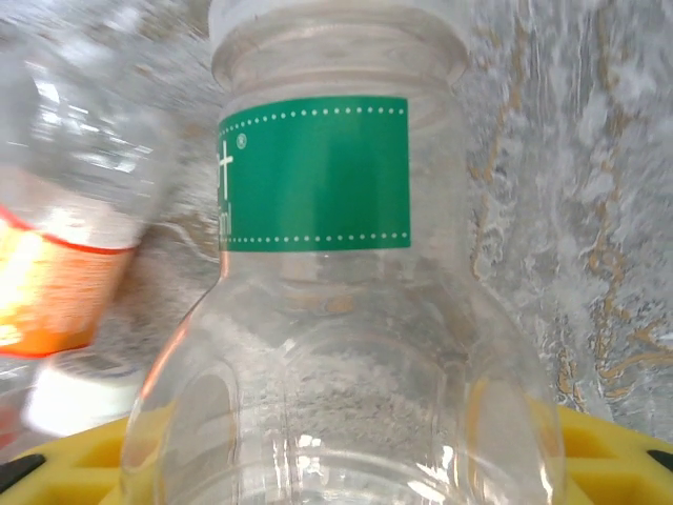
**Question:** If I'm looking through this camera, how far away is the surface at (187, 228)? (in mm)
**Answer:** approx. 165 mm

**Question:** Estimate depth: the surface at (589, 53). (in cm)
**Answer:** approx. 13.5 cm

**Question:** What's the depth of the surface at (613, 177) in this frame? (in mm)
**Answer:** approx. 130 mm

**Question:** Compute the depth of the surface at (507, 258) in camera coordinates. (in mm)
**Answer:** approx. 135 mm

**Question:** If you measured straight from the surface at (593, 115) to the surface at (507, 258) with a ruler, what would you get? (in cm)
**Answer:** approx. 5.4 cm

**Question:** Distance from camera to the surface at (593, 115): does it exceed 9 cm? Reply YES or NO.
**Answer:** YES

